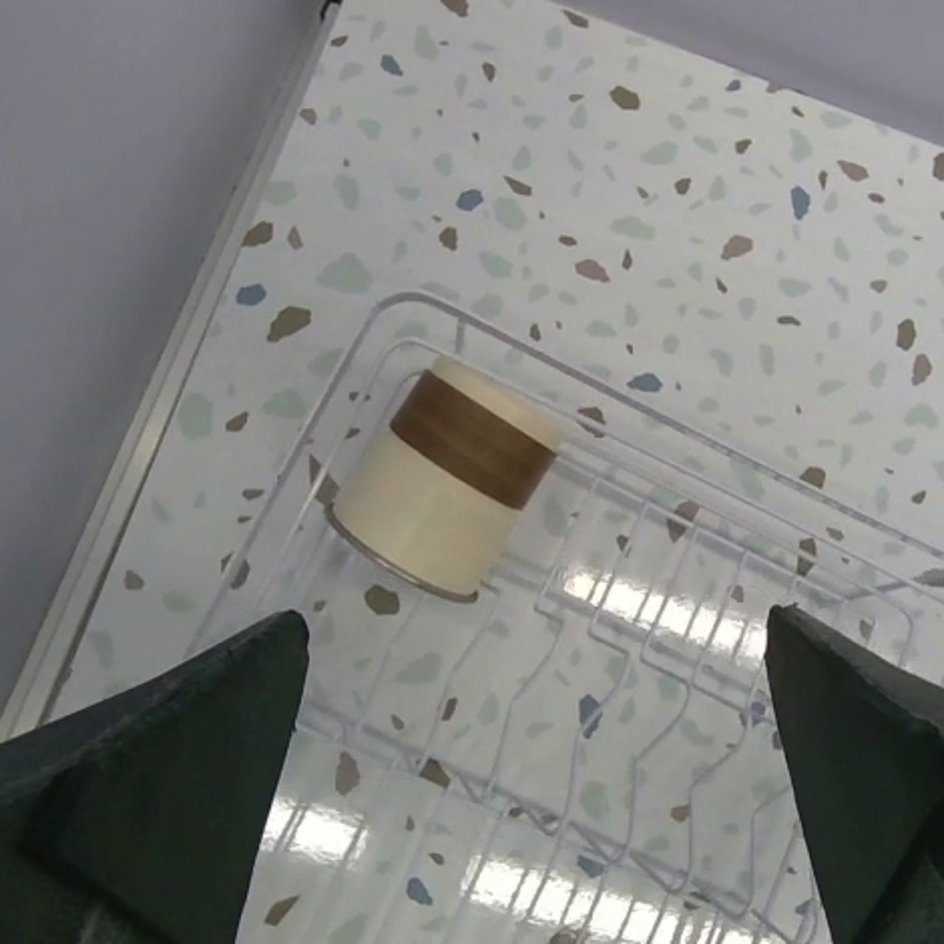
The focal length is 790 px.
### How deep is the dish rack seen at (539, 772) relative to the fingertips, in the gripper's pointing direction (inches)? Number only.
3.1

